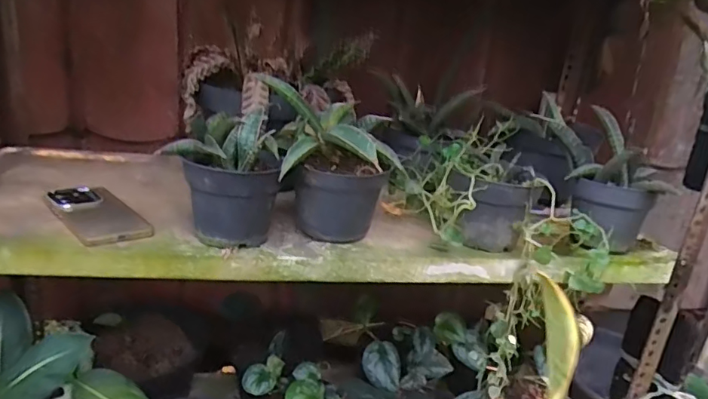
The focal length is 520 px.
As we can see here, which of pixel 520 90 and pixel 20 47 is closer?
pixel 20 47

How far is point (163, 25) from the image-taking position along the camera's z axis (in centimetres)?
109.6

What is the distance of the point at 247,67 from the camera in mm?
771

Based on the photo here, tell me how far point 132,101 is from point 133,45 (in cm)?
11.2

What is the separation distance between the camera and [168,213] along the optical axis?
2.148 feet

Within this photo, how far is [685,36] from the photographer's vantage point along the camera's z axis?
3.747ft

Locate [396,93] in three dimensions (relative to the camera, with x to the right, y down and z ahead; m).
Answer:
(0.069, -0.173, 0.856)

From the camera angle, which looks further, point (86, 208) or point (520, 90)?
point (520, 90)

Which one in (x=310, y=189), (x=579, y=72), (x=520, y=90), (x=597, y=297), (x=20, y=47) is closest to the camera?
(x=310, y=189)

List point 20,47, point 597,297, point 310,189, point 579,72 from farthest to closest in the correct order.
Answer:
point 597,297
point 579,72
point 20,47
point 310,189

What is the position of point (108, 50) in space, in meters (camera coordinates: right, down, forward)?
(-0.481, -0.291, 1.020)

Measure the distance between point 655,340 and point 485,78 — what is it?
22.81 inches

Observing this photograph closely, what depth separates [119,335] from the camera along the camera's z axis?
2.905 feet

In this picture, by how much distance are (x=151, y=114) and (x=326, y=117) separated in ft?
2.129

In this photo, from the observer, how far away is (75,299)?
1003mm

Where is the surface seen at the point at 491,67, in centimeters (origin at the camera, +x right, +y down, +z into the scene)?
(28.5, -27.3, 107.7)

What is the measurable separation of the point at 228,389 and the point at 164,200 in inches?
18.28

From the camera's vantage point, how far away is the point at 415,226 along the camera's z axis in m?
0.726

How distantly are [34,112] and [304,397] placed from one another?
664 millimetres

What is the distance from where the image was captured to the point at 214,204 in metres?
0.579

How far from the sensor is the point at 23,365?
0.510m

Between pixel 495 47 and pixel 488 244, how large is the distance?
1.855 feet

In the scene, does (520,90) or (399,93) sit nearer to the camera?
(399,93)
